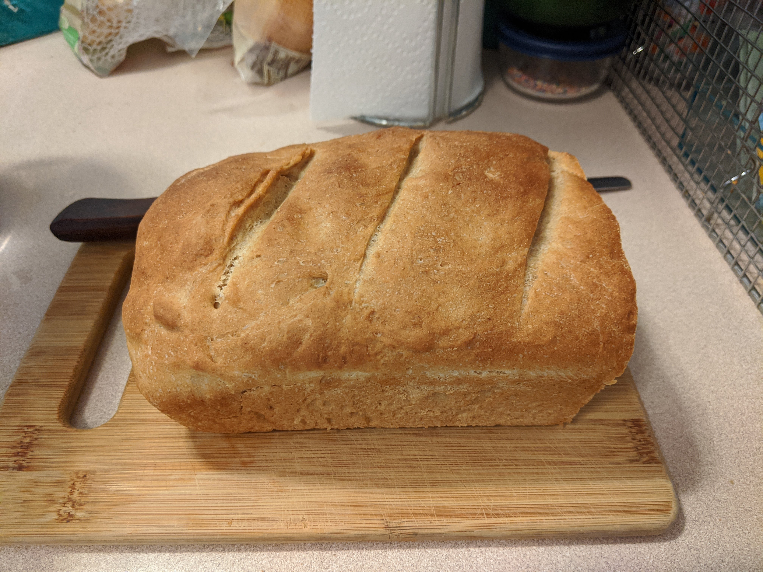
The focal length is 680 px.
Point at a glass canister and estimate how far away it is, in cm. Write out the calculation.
Location: (556, 62)
Endpoints: (501, 62), (611, 62)
Span in pixels = 611 - 501 = 110 px
Physical span: about 9.3 cm
Distance from the camera = focal length * physical span / span in pixels = 680 * 9.3 / 110 = 57.5 cm
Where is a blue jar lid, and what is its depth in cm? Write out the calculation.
Location: (561, 46)
Endpoints: (498, 38), (620, 49)
Span in pixels = sqrt((620 - 498)^2 + (49 - 38)^2) = 122 px
Physical span: about 9.6 cm
Distance from the camera = focal length * physical span / span in pixels = 680 * 9.6 / 122 = 53.5 cm
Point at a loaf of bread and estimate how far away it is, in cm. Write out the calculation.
Location: (378, 288)
Endpoints: (127, 300), (630, 273)
Span in pixels = sqrt((630 - 127)^2 + (300 - 273)^2) = 504 px
Physical span: about 25.3 cm
Distance from the camera = focal length * physical span / span in pixels = 680 * 25.3 / 504 = 34.1 cm
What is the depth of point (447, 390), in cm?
34.4
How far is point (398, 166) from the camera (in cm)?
36.9
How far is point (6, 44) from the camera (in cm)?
61.5
